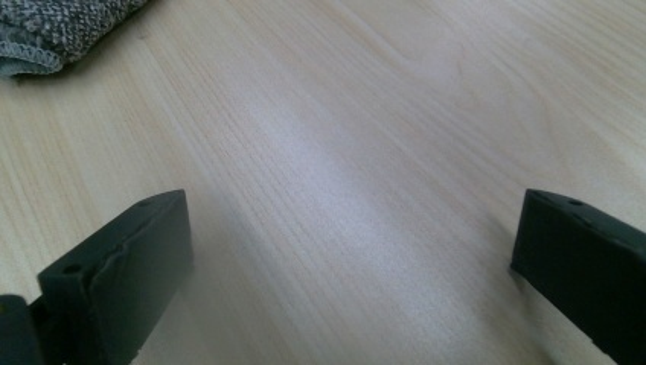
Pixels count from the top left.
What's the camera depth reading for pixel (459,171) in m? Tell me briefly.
Around 0.109 meters.
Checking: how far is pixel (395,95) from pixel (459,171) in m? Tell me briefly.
roughly 0.037 meters
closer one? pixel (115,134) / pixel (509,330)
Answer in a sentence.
Pixel (509,330) is nearer.
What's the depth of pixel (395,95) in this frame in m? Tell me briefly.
Depth: 0.124 meters.
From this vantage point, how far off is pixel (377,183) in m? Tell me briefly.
0.107 meters.
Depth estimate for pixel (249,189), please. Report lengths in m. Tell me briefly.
0.107 meters, roughly.
